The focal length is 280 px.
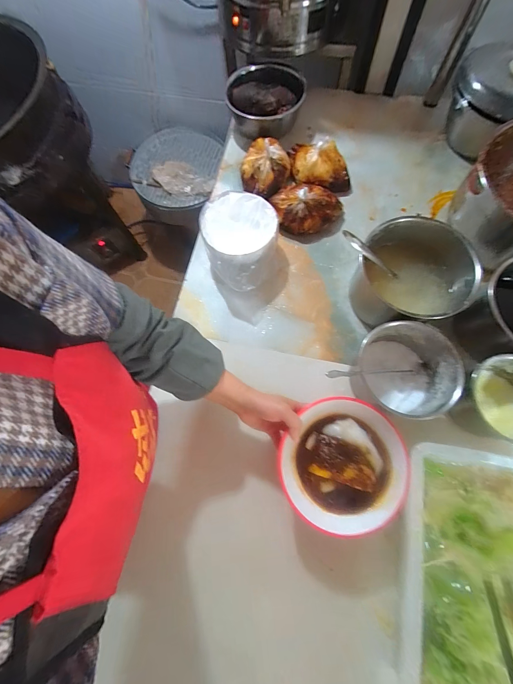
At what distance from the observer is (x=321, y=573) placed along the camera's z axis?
470 mm

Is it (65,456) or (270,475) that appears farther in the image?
(270,475)

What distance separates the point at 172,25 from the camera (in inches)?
40.60

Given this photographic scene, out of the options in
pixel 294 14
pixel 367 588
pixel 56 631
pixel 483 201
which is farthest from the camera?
pixel 294 14

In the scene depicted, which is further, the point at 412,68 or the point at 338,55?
the point at 412,68

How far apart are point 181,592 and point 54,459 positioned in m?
0.432

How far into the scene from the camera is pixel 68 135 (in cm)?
107.8

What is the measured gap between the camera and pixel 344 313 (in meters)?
0.603

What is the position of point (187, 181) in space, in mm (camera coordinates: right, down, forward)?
(-299, -693, 1218)

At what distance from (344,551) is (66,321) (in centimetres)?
53.5

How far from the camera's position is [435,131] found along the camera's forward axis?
757 millimetres

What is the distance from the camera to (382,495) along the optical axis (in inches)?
17.48

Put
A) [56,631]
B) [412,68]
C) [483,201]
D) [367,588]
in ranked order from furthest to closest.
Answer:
[412,68]
[483,201]
[367,588]
[56,631]

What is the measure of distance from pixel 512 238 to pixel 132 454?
2.492ft

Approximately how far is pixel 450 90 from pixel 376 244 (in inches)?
21.30

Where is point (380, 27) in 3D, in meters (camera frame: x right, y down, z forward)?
(0.304, -0.770, 0.692)

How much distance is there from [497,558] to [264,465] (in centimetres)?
34.6

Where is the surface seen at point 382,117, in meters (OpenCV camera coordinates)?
(0.349, -0.620, 0.782)

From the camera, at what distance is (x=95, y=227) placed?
1398mm

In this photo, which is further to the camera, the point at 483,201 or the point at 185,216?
the point at 185,216

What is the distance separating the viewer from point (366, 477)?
17.15 inches

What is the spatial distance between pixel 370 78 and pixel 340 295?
0.688 m

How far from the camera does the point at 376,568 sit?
1.496 ft
